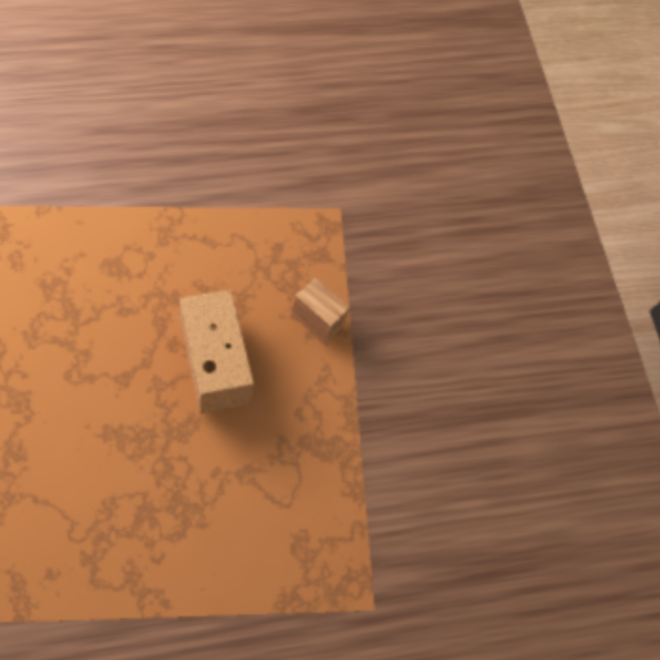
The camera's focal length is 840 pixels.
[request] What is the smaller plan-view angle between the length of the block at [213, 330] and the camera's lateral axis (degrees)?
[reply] 75 deg
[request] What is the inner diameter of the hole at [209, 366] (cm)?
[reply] 1 cm
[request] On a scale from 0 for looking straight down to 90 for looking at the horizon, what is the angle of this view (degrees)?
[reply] 25 deg
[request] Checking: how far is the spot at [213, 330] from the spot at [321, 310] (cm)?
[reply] 9 cm
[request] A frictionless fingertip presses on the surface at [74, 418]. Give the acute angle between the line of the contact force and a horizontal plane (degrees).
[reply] 90 deg
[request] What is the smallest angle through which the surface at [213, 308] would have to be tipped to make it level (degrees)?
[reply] 0 deg
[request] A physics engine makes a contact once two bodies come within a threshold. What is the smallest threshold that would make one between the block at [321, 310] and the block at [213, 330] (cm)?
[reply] 5 cm
